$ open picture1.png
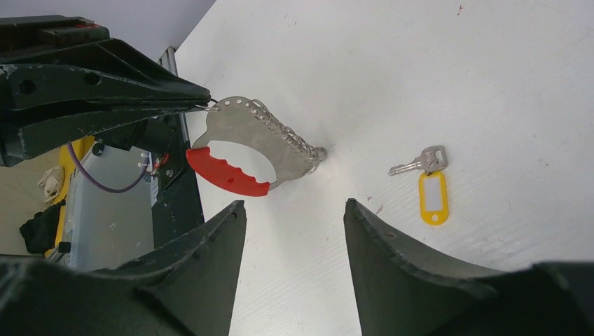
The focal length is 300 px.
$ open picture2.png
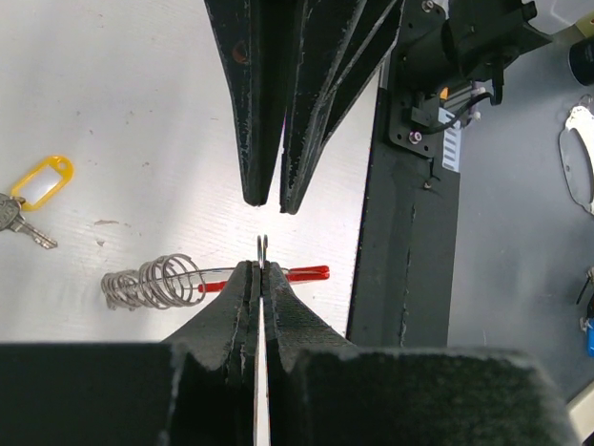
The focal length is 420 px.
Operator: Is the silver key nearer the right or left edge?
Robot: Left.
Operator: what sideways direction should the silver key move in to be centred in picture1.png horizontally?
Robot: Left.
